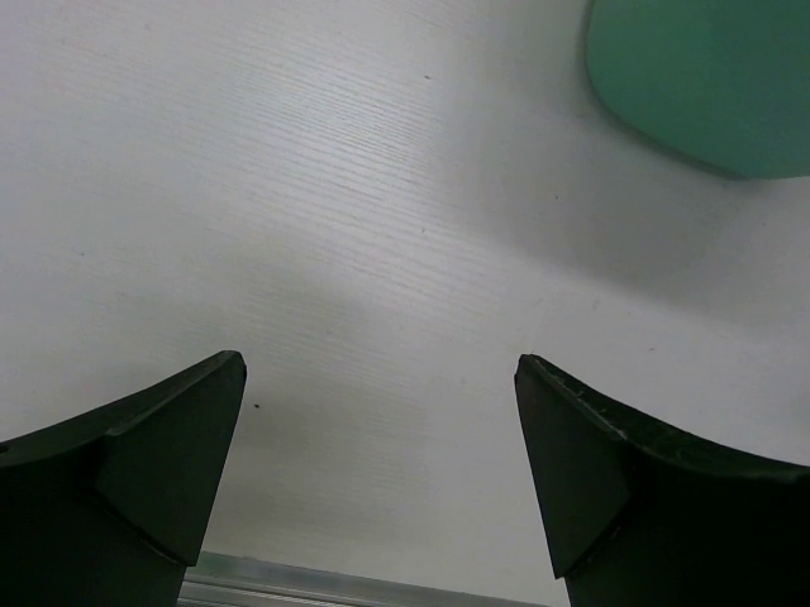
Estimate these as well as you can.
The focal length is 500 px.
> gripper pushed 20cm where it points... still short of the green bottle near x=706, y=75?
No.
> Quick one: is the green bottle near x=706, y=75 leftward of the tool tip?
No.
